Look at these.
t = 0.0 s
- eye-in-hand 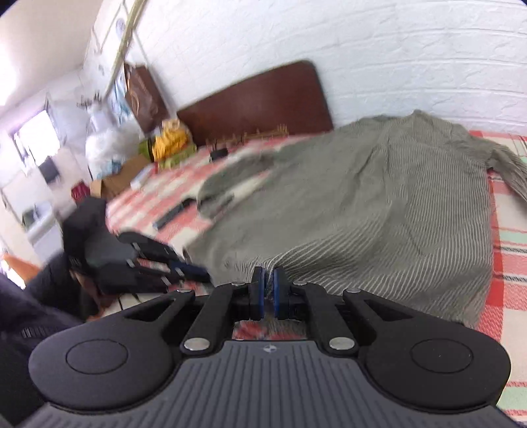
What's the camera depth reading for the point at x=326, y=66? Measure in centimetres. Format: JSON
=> {"estimate_cm": 60.2}
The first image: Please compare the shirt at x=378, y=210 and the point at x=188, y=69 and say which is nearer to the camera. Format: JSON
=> {"estimate": "shirt at x=378, y=210"}
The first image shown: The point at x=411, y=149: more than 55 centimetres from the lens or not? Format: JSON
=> {"estimate": false}
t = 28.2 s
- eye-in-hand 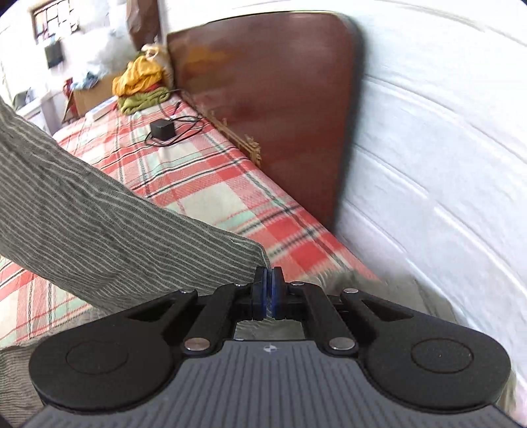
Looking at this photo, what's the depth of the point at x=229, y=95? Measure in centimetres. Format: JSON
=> {"estimate_cm": 41.3}
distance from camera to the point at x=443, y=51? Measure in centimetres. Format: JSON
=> {"estimate_cm": 11.3}
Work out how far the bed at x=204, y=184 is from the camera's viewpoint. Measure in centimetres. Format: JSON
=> {"estimate_cm": 38.3}
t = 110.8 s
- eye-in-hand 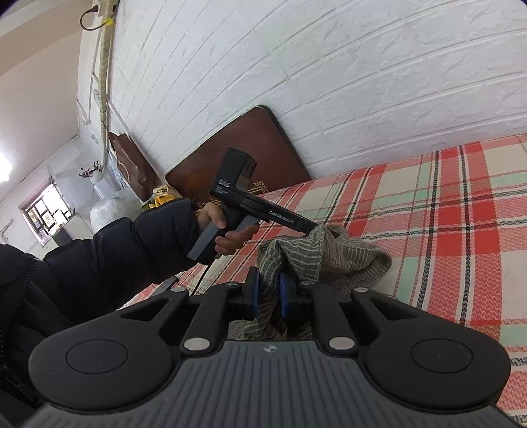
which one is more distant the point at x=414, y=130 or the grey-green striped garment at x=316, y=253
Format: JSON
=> {"estimate": "point at x=414, y=130"}
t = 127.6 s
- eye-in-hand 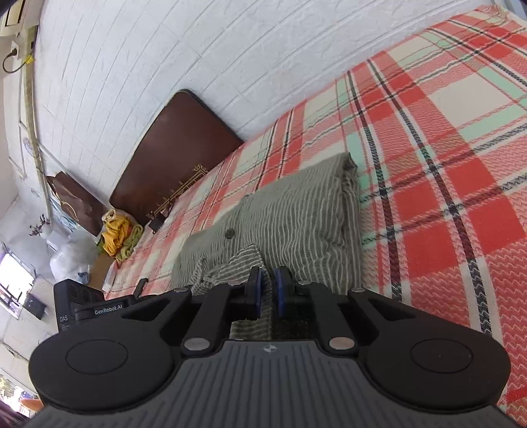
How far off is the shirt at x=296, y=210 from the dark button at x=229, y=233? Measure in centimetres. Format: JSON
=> {"estimate_cm": 7.7}
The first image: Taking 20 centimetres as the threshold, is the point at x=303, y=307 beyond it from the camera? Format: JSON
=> {"estimate": false}
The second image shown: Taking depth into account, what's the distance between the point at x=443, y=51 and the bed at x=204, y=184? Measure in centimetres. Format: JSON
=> {"estimate_cm": 35.8}
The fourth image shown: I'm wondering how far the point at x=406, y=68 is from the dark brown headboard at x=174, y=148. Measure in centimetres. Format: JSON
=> {"estimate_cm": 68.9}
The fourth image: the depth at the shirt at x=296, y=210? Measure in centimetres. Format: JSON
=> {"estimate_cm": 18.4}
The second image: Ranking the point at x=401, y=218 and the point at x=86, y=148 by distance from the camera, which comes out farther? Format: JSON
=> {"estimate": "point at x=86, y=148"}
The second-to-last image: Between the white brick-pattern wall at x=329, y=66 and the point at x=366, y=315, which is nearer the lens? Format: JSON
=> {"estimate": "point at x=366, y=315"}
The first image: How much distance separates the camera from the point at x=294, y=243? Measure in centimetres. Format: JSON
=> {"estimate_cm": 35.7}
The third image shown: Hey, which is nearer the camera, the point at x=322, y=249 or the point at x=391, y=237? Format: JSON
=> {"estimate": "point at x=322, y=249"}
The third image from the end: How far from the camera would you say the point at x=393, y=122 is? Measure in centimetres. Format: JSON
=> {"estimate_cm": 18.5}
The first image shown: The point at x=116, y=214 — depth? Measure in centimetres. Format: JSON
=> {"estimate_cm": 92.2}
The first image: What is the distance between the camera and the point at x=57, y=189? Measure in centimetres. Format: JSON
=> {"estimate_cm": 179.5}
